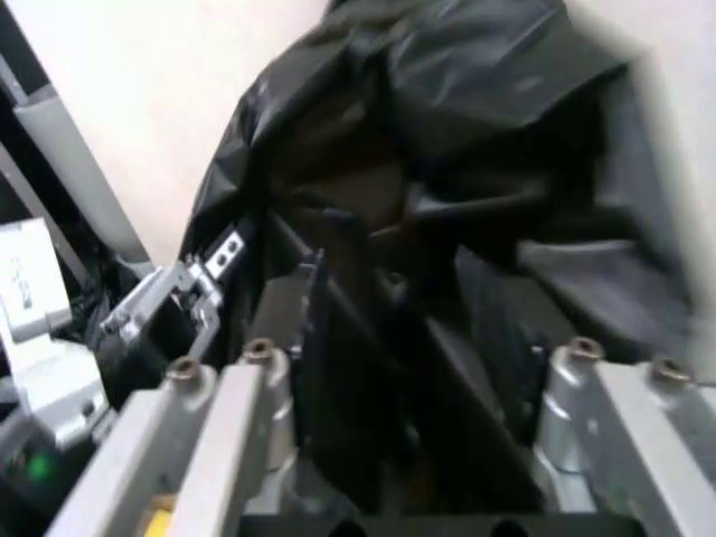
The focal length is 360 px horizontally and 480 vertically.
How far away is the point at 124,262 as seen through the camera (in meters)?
1.180
